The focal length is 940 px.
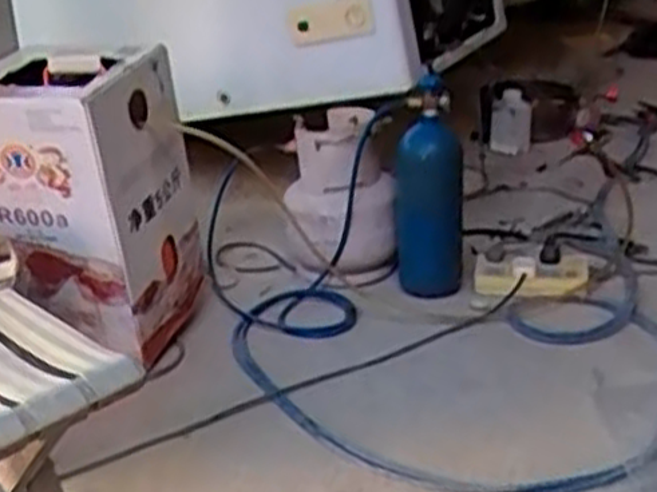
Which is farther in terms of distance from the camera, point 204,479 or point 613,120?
point 613,120

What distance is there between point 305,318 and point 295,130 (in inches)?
12.15

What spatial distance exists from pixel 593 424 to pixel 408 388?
0.263 metres

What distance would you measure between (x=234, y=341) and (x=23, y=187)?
1.335ft

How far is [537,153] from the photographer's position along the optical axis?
6.838ft

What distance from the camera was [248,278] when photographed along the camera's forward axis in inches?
63.96

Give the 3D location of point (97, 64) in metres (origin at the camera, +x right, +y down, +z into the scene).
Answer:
(-0.311, -0.243, 1.250)

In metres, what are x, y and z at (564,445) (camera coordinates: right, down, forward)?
(0.311, 0.264, 1.249)

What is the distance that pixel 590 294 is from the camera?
1474 mm

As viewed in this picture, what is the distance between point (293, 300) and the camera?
1.483 m

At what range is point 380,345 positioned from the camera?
1417mm

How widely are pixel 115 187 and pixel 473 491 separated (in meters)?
0.592

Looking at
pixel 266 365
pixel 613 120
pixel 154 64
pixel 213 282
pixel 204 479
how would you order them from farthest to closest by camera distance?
1. pixel 613 120
2. pixel 213 282
3. pixel 266 365
4. pixel 154 64
5. pixel 204 479

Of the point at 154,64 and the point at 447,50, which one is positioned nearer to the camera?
the point at 154,64

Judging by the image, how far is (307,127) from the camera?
1.495m

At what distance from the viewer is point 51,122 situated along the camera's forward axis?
1147mm

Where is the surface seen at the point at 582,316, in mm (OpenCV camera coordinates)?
(397, 110, 1478)

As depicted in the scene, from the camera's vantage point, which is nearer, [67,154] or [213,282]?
[67,154]

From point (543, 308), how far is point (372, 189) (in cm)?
33.2

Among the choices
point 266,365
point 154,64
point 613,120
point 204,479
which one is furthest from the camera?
point 613,120

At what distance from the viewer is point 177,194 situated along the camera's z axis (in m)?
1.357

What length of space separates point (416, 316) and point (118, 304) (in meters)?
0.488

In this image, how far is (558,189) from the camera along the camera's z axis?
6.242 ft
